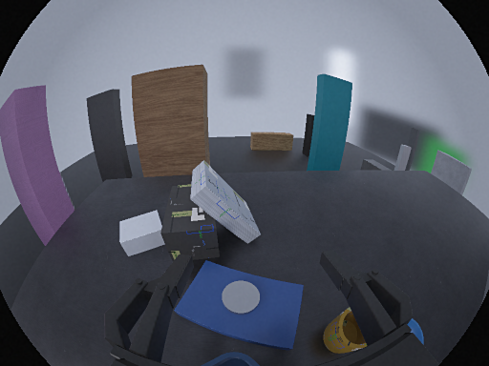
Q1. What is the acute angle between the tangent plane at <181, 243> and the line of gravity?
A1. 0 degrees

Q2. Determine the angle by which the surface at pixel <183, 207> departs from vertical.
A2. 90 degrees

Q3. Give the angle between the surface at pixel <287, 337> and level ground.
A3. 0 degrees

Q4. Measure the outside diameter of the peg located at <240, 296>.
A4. 4.3 cm

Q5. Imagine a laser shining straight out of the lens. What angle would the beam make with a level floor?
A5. 28 degrees

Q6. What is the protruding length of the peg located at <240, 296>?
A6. 0.8 cm

